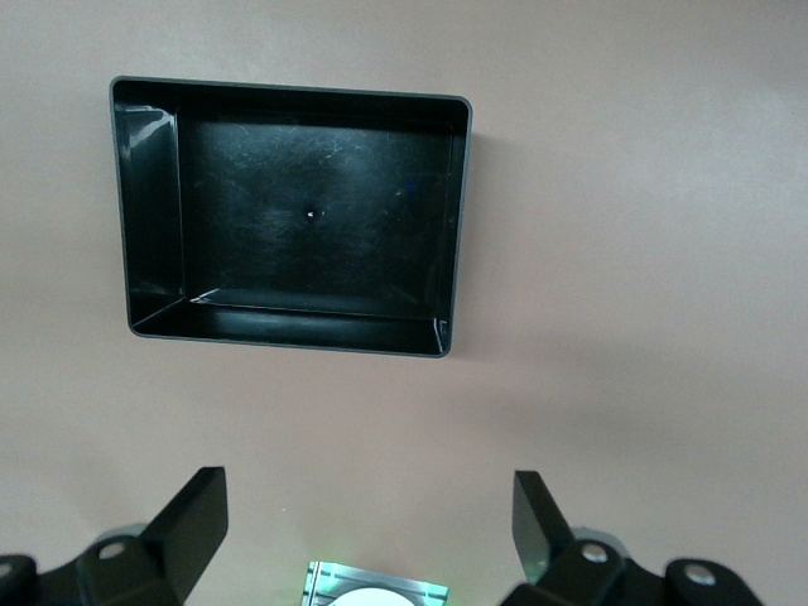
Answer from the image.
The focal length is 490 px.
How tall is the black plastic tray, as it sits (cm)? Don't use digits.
Nine centimetres.

